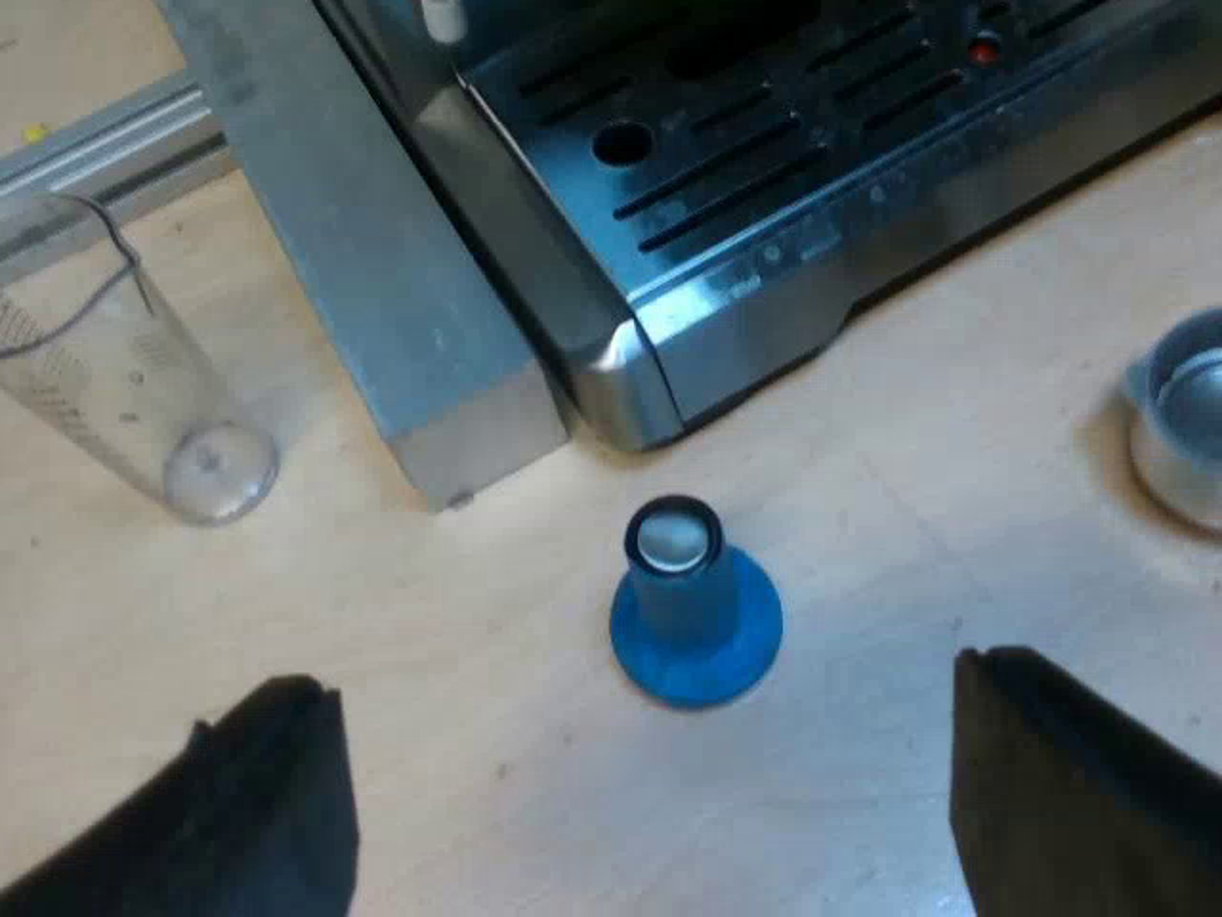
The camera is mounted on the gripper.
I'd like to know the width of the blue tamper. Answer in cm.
5 centimetres
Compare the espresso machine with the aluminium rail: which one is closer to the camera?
the espresso machine
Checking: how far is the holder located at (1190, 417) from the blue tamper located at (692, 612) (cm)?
16 centimetres
